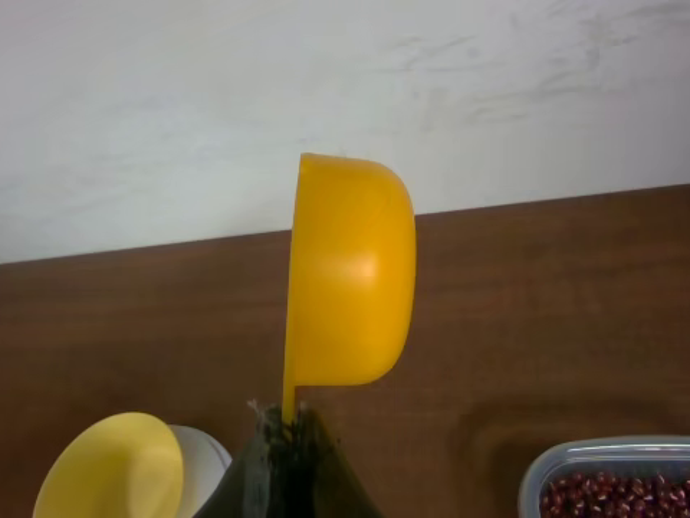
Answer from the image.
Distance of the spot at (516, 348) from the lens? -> About 17.0 in
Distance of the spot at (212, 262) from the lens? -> About 22.7 in
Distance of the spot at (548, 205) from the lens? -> About 21.1 in
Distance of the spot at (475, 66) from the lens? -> About 16.8 in
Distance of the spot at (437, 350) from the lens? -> About 17.5 in
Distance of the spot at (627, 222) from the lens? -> About 19.7 in
